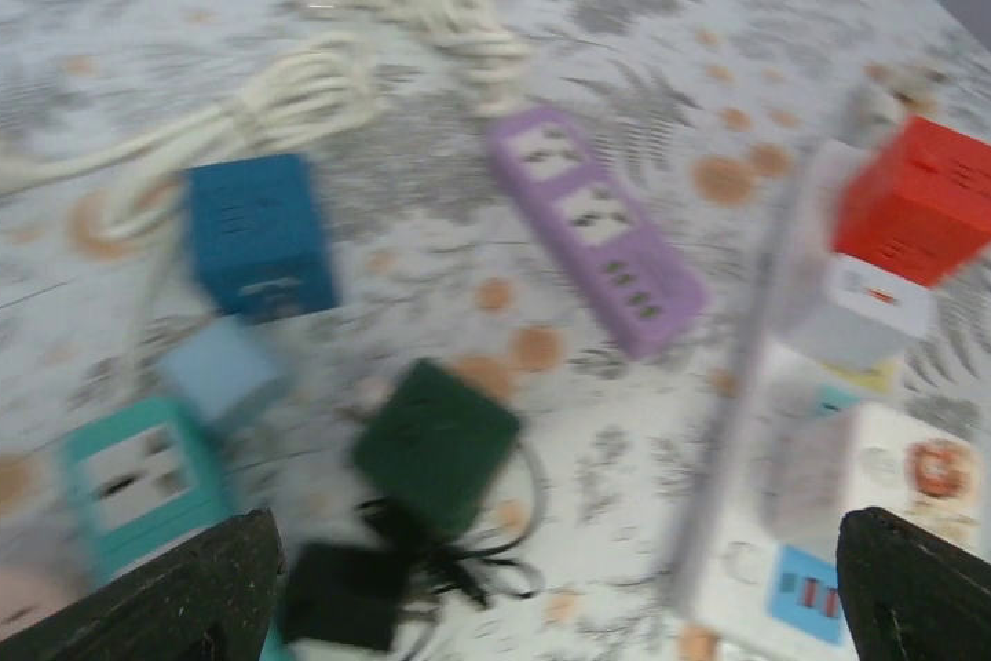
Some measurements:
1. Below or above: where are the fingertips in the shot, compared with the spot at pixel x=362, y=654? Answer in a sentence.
The fingertips appear above the spot at pixel x=362, y=654 in the shot.
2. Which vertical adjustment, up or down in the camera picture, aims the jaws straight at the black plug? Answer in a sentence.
The gripper should go down.
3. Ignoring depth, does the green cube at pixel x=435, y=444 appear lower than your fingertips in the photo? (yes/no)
No.
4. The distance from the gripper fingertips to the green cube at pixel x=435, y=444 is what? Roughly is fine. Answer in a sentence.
The green cube at pixel x=435, y=444 is 16 cm away.
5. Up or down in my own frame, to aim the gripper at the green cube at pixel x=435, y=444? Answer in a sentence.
To aim directly at the green cube at pixel x=435, y=444, the end effector must shift, in its own frame, down.
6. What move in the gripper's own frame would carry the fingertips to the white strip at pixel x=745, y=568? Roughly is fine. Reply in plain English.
9 cm to the right, 14 cm down and 12 cm forward to reach the white strip at pixel x=745, y=568.
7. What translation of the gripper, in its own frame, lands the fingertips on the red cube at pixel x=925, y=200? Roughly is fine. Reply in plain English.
18 cm to the right, 1 cm up and 22 cm forward, relative to the hand.
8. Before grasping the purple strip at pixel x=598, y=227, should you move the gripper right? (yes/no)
yes
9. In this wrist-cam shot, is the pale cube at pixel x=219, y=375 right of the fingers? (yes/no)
no
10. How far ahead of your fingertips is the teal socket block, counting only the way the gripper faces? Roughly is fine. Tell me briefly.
12 cm more.
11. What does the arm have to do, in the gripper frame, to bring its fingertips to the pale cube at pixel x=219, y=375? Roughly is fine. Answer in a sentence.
In the gripper's frame, the offset from the fingertips to the pale cube at pixel x=219, y=375 is 15 cm to the left, 6 cm down and 16 cm forward.
